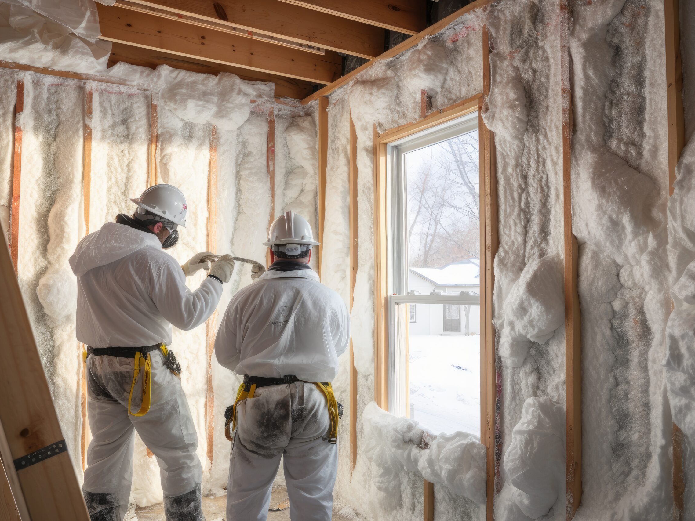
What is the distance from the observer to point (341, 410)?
7.37 ft

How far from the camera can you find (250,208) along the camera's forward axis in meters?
3.42

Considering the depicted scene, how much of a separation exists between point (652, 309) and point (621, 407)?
35 centimetres

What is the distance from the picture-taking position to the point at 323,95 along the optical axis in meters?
3.34

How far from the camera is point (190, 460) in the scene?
2.36 metres

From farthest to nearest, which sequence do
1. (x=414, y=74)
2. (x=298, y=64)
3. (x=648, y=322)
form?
(x=298, y=64) > (x=414, y=74) > (x=648, y=322)

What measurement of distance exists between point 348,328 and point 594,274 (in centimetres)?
104

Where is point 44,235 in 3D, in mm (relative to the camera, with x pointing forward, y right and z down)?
(2897, -1668, -136)

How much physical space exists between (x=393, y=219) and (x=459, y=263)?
21.5 inches

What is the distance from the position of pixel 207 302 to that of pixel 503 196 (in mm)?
1352

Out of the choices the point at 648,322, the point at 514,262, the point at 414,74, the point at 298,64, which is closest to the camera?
the point at 648,322

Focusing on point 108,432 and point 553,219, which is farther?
point 108,432

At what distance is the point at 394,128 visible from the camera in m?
2.70

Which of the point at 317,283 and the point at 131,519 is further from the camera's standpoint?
the point at 131,519

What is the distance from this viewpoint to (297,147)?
11.4 feet

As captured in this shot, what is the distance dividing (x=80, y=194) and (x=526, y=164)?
7.78 ft

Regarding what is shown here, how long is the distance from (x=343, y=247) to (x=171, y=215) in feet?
3.37

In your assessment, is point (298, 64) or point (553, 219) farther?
point (298, 64)

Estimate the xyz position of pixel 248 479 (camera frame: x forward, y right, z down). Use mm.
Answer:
(2080, -391, 865)

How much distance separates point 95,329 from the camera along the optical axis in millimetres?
2292

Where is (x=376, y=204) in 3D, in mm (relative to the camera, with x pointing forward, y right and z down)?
(2833, 154, -301)

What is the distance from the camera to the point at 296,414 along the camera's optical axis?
80.8 inches

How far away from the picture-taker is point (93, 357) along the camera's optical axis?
2.33m
